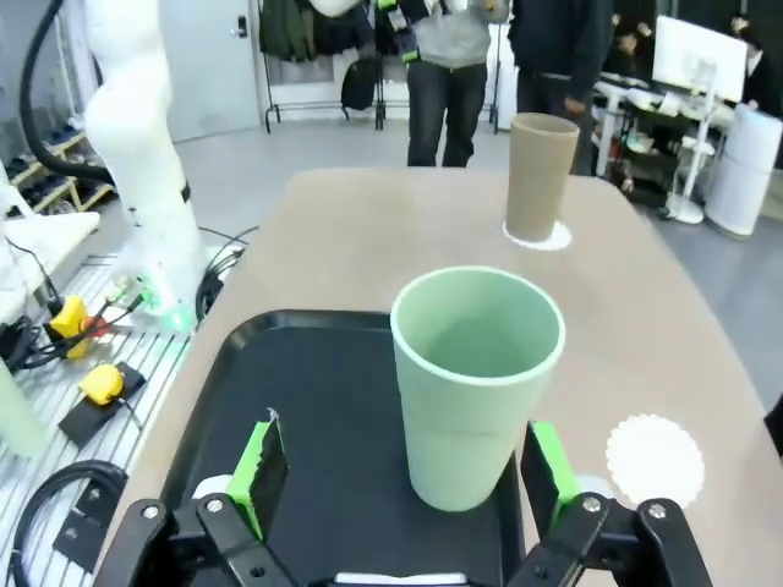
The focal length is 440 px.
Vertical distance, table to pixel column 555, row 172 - 10.7 cm
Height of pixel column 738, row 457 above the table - 0.0 cm
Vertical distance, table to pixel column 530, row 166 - 10.9 cm
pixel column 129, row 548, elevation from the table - 21.8 cm
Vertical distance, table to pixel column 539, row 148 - 13.7 cm
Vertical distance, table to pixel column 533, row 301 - 15.5 cm
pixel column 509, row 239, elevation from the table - 0.0 cm
